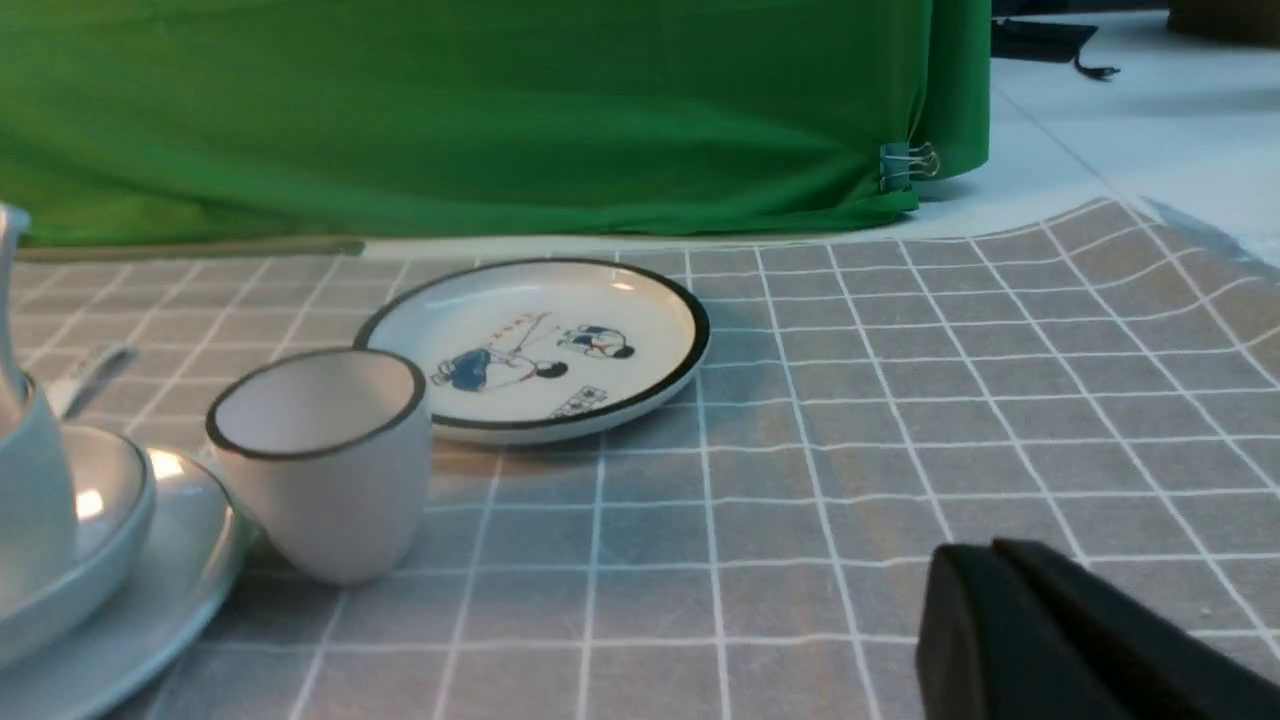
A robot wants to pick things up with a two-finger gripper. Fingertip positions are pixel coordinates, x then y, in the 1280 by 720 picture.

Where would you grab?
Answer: [[208, 495], [452, 429]]

